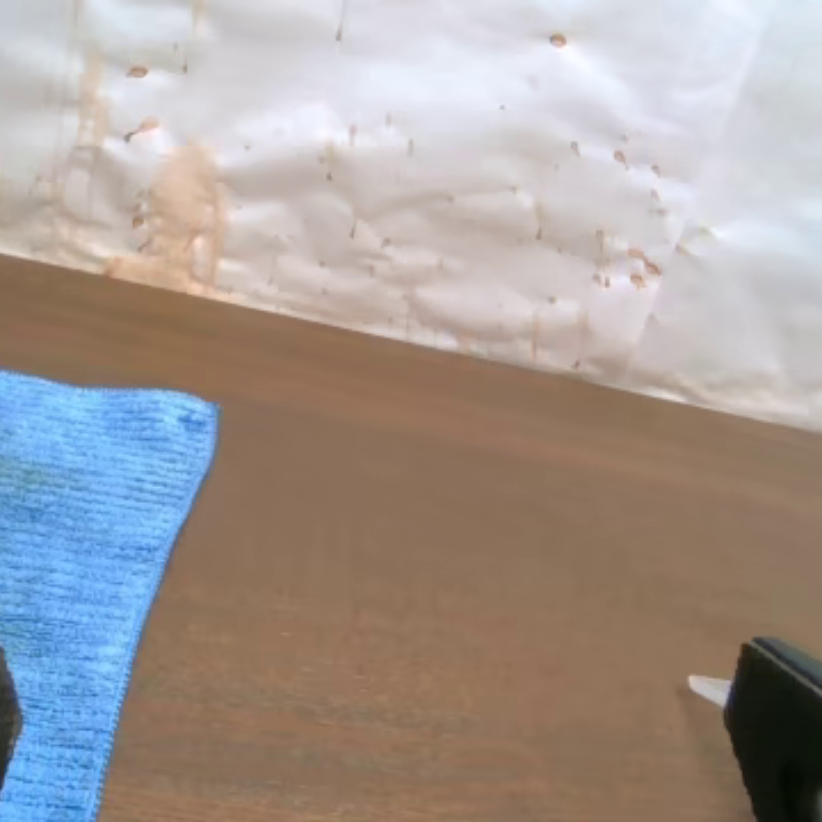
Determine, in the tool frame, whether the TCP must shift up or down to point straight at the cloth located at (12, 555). down
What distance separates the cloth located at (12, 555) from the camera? 31.7 centimetres
